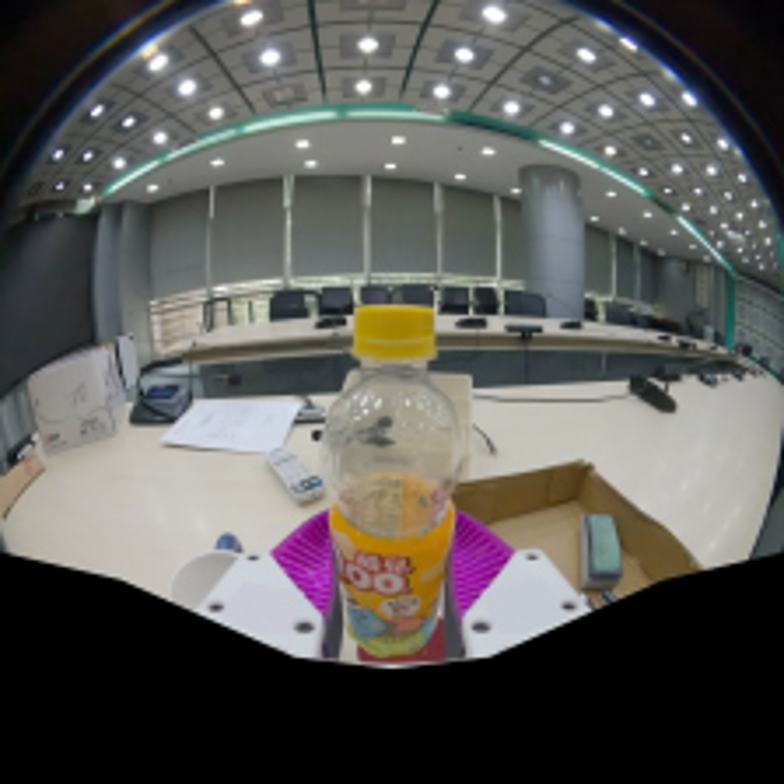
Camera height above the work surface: 27.8cm
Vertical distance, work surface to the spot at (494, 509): 2.2cm
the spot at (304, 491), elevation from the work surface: 2.2cm
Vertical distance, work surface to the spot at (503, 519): 0.0cm
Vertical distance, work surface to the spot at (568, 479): 4.3cm
